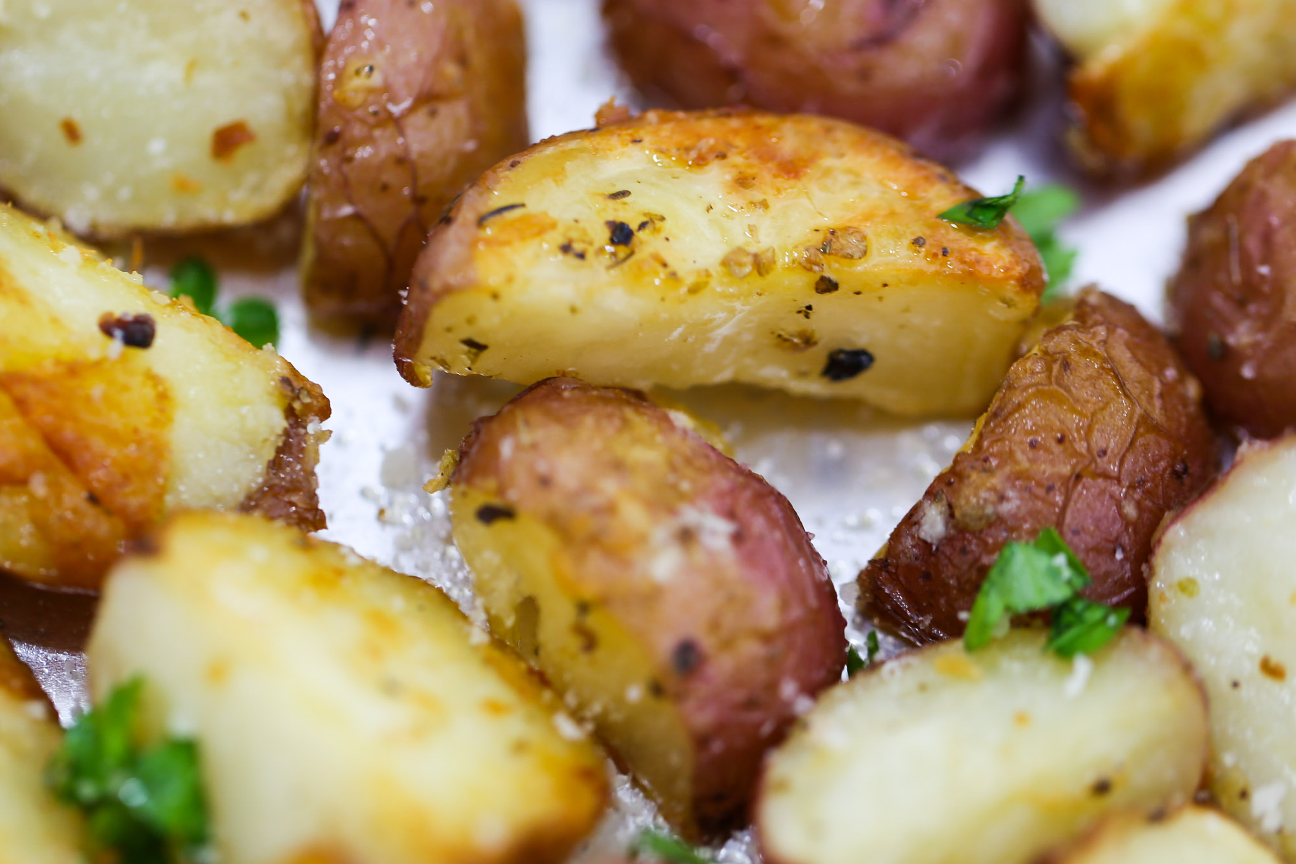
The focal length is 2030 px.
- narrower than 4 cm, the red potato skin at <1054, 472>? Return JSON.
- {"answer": true}
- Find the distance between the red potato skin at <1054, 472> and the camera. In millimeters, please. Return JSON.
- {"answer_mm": 157}
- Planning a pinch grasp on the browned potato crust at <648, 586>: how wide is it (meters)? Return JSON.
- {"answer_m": 0.021}
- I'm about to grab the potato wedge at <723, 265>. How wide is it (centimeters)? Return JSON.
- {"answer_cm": 2.1}
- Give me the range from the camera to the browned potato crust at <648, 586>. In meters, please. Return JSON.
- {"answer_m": 0.145}
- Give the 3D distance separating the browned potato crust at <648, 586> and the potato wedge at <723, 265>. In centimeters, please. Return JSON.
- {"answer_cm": 2.7}
